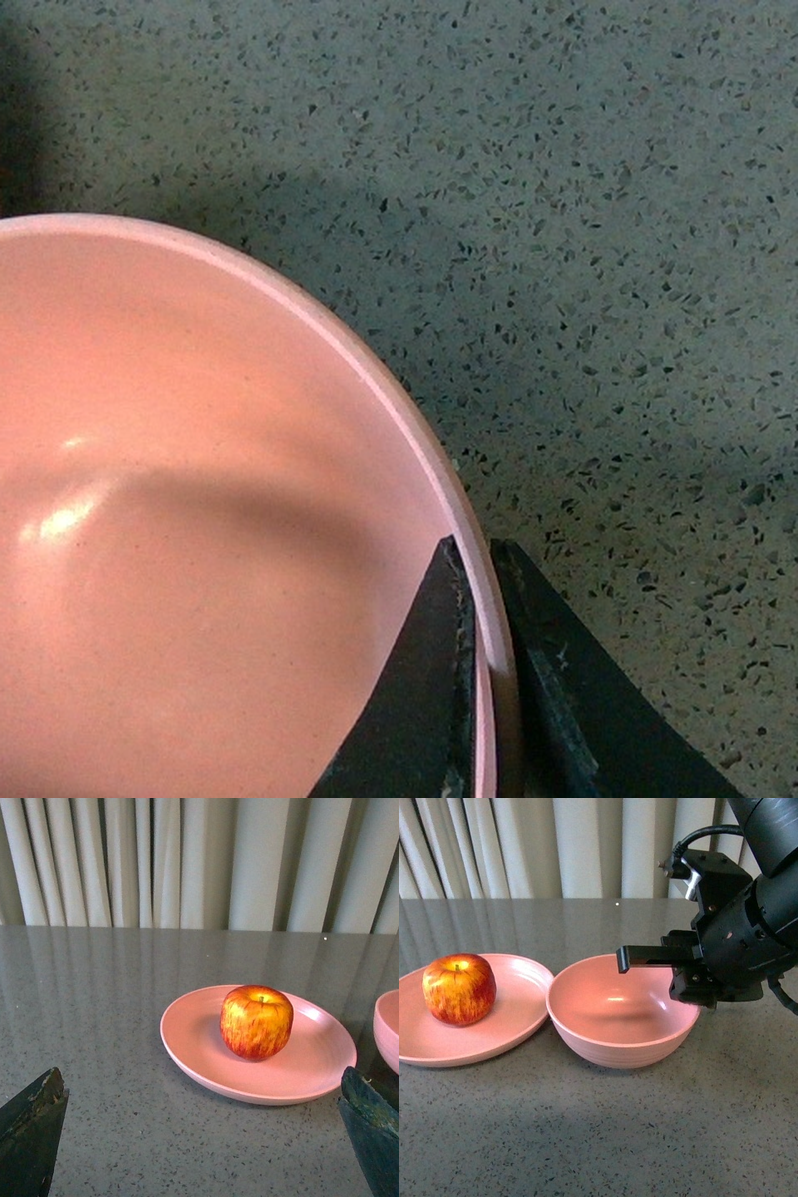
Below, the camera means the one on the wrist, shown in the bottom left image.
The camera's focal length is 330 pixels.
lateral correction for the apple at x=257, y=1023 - right
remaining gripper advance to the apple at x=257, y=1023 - 17 cm
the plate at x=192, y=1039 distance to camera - 36 cm
